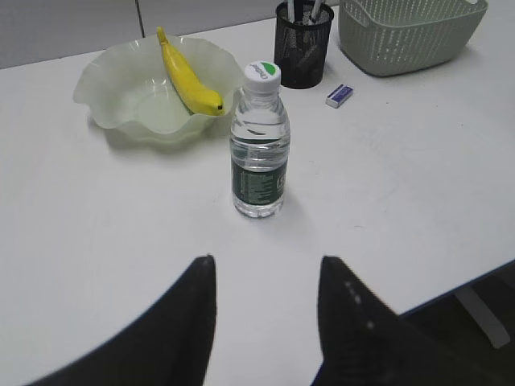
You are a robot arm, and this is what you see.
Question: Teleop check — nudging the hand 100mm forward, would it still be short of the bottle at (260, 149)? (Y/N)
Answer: Y

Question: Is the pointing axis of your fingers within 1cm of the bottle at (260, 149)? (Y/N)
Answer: N

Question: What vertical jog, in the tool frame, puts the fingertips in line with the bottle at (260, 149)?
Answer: down by 28mm

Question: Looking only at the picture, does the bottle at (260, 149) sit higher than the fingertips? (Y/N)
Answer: Y

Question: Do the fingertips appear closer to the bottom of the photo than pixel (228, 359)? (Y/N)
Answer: N

